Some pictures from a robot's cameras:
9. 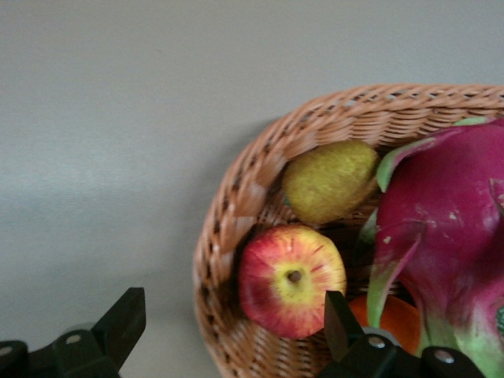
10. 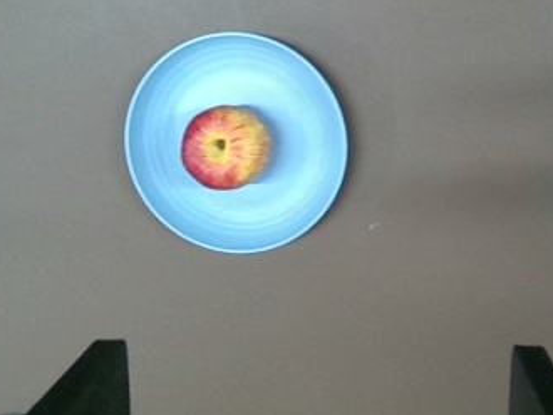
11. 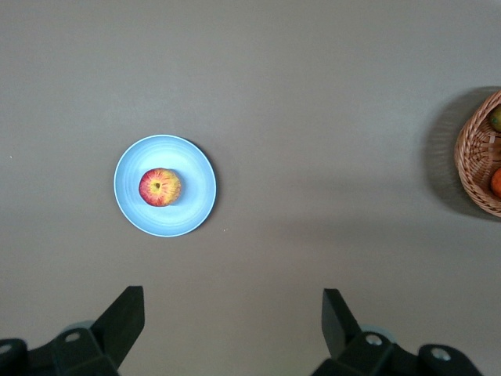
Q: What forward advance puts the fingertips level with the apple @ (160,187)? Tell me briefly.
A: 38.7 cm or so.
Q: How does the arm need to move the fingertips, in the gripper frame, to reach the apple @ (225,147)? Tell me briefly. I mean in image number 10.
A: The fingertips need to go 10.4 cm to the left, 2.1 cm up and 37.8 cm forward.
